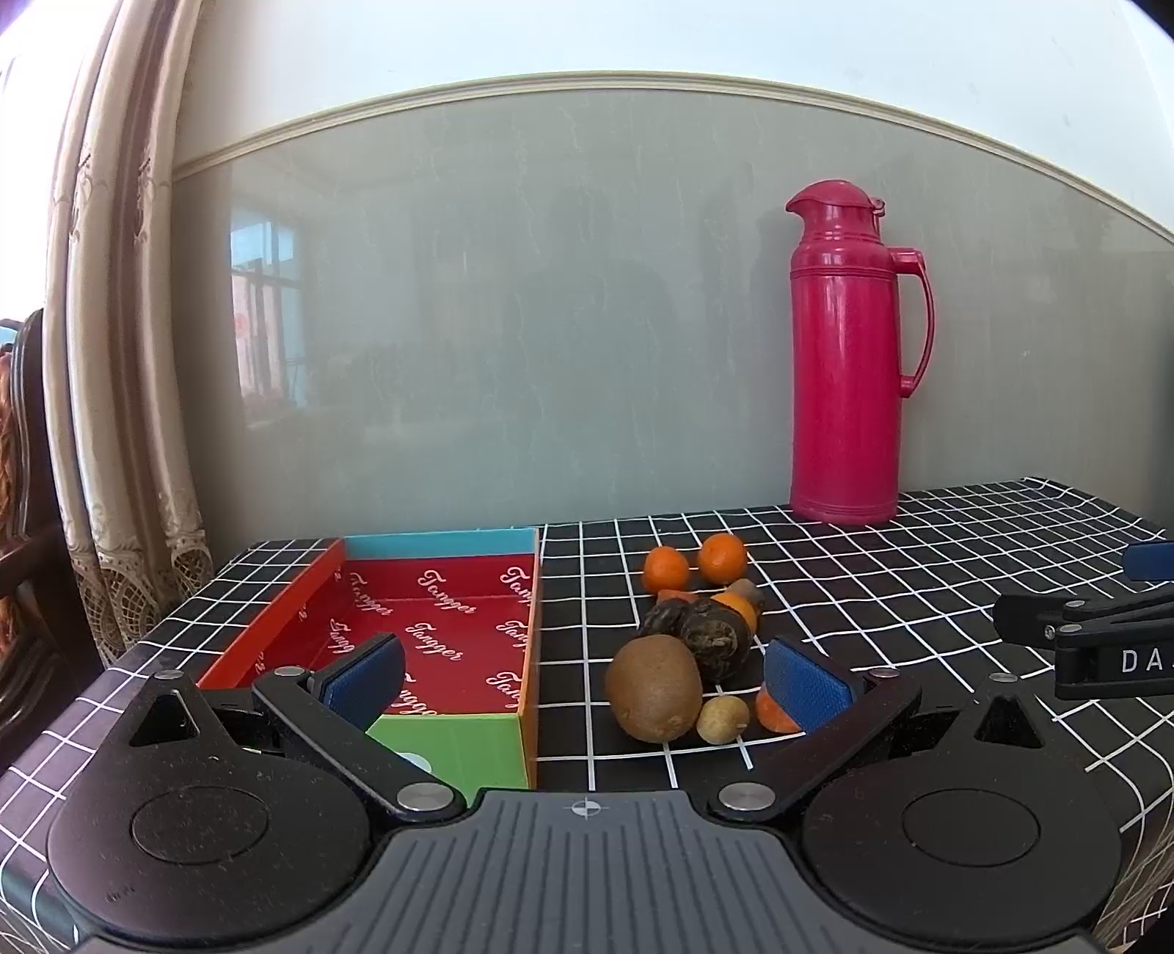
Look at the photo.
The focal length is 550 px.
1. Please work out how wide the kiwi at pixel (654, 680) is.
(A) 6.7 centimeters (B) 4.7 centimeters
B
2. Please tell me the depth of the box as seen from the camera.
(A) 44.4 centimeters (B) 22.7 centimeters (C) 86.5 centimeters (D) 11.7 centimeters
A
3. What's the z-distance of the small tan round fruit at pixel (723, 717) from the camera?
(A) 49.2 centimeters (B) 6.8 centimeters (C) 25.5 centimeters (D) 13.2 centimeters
C
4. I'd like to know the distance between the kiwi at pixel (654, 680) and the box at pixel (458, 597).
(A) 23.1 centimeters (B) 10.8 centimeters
A
